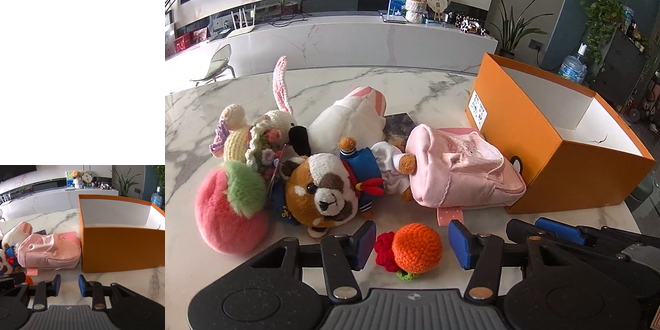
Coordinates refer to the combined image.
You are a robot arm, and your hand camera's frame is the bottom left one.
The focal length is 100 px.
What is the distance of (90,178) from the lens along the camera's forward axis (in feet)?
4.394

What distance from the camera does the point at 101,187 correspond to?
1395mm

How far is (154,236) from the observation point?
0.527 feet

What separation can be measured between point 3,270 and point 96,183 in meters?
1.772

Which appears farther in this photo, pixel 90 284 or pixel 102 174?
pixel 102 174

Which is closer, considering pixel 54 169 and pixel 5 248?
pixel 5 248

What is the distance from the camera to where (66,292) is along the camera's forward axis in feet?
0.631

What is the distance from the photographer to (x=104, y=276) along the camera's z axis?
222mm

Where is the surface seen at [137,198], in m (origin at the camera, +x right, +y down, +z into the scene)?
(1.191, -1.034, 1.773)

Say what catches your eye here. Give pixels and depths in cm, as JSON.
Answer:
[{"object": "pouch", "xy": [49, 253], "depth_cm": 16.9}]

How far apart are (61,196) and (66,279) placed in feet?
4.529

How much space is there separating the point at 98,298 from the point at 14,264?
0.712 ft

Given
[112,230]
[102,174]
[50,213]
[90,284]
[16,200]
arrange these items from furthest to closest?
[102,174], [16,200], [50,213], [112,230], [90,284]

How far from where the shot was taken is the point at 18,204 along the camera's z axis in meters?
1.221

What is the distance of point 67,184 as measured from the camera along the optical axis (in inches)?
55.62

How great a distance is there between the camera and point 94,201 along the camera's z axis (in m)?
0.318

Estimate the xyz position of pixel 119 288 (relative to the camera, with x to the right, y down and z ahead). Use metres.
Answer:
(0.035, 0.037, 0.086)

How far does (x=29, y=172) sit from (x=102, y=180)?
3.811 feet
